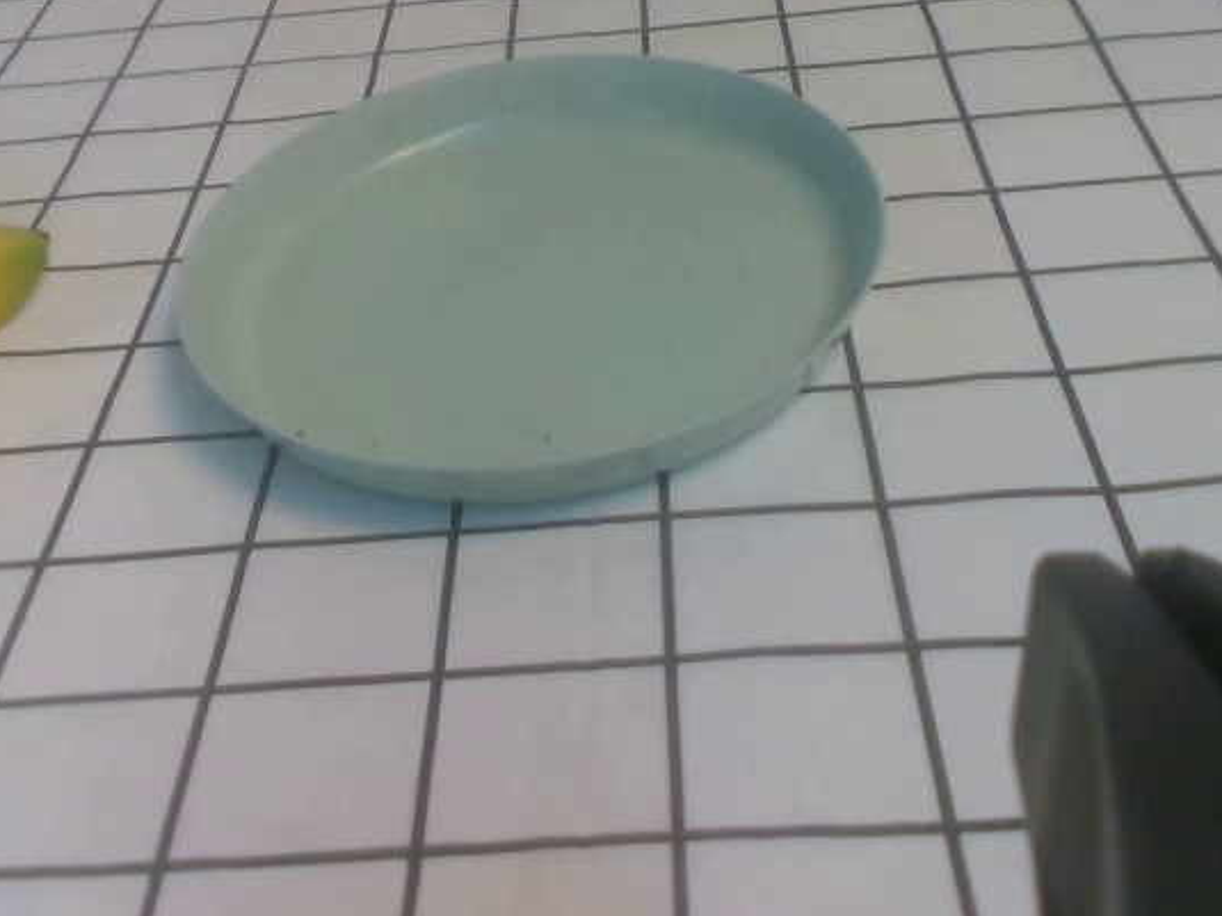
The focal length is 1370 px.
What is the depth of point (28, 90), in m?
0.507
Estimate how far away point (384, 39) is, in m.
0.510
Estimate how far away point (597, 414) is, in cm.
33.4
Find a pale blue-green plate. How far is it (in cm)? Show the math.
Location: (535, 277)
Edge pixels: (183, 278), (869, 278)
Span in the image = 869 - 183 = 686 px
Actual span ~ 17.8 cm
Depth = focal length * actual span / span in the image = 1370 * 17.8 / 686 = 35.5 cm
